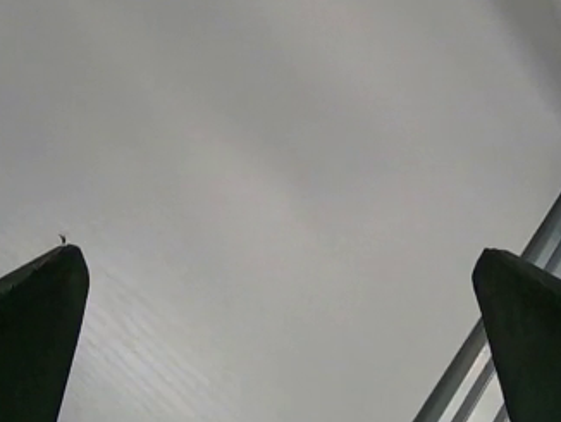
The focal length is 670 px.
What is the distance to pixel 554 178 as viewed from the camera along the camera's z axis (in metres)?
0.540

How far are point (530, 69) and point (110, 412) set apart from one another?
16.47 inches

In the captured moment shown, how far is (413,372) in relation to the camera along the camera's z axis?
17.34 inches

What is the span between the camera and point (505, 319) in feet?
0.432

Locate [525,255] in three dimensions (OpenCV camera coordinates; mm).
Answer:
(188, 34, 512)

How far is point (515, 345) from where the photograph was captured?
0.414ft

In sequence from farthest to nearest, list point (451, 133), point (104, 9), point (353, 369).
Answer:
point (451, 133)
point (353, 369)
point (104, 9)

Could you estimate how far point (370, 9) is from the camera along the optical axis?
469 millimetres

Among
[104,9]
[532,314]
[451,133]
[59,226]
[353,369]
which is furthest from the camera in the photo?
[451,133]

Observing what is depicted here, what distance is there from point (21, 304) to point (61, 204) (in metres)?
0.241

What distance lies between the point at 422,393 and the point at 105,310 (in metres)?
0.215

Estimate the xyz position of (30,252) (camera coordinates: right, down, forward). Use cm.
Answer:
(-12.4, 2.0, 33.5)

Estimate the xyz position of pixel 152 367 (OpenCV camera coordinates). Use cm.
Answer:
(-6.7, 8.2, 35.7)

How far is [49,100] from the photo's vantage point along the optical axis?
35.0 centimetres

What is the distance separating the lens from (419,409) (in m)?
0.439

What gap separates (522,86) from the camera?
1.762 feet

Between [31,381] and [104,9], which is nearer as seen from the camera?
[31,381]

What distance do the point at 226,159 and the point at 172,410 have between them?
0.468 feet

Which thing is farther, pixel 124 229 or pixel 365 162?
pixel 365 162

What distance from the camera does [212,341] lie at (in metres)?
0.376

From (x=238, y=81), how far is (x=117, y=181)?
3.91 inches

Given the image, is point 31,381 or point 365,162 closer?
point 31,381

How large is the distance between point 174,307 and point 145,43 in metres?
0.150
